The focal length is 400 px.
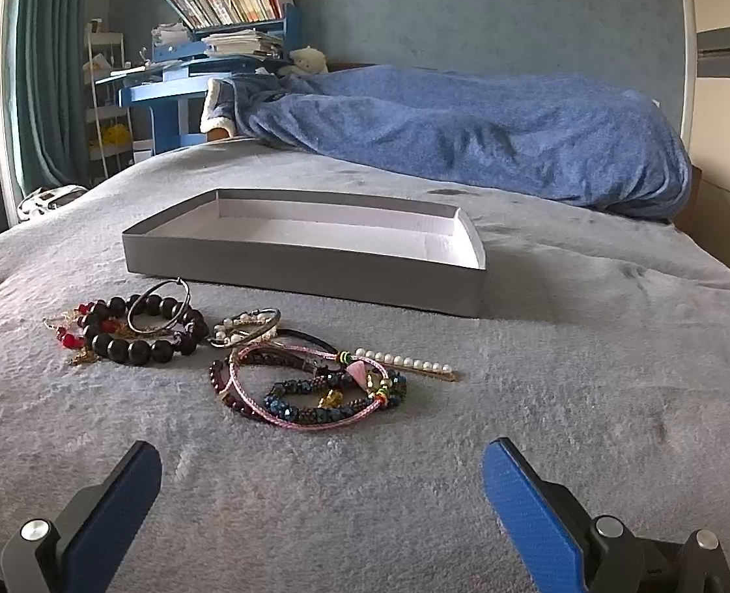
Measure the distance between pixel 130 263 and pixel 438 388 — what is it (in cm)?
26.5

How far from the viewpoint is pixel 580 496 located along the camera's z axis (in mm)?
142

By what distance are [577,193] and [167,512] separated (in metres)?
0.995

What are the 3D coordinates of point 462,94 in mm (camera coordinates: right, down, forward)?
(305, -614, 1082)

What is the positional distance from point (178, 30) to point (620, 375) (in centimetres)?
214.4

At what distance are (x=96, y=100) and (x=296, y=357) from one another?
2.320 m

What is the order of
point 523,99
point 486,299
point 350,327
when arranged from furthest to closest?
point 523,99
point 486,299
point 350,327

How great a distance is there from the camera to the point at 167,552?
0.103m

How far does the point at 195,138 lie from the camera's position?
1811 millimetres

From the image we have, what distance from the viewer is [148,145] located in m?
1.790

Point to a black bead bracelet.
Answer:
(141, 332)

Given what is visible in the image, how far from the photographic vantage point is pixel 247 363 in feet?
0.697

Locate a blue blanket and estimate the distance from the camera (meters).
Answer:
[486, 130], 0.960 meters

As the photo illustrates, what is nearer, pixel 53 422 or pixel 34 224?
pixel 53 422

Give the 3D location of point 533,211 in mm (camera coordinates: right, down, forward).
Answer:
(304, -155, 666)

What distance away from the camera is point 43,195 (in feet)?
4.528

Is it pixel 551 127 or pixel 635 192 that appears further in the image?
pixel 551 127

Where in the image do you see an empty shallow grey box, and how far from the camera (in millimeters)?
[310,267], 278 millimeters

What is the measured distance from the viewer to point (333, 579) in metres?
0.105

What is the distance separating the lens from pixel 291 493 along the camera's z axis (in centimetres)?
13.8
